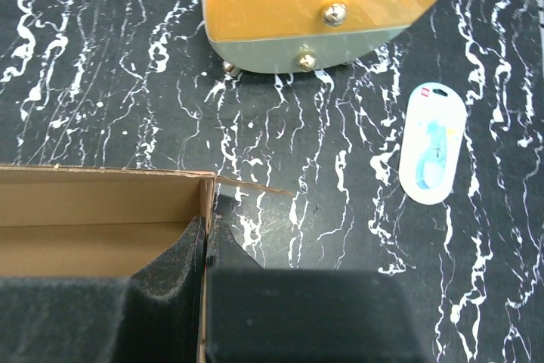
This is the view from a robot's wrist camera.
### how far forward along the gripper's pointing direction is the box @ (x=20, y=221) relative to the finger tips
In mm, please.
Roughly 98 mm.

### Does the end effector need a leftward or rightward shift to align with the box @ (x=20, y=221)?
Left.

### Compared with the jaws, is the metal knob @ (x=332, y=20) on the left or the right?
Right.

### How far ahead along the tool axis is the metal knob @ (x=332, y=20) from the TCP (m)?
Roughly 0.220 m.

